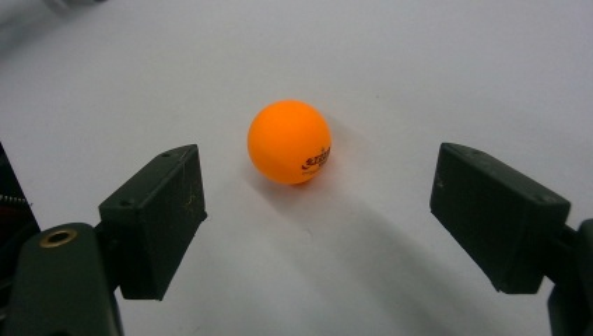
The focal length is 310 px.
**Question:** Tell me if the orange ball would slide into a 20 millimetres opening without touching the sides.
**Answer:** no

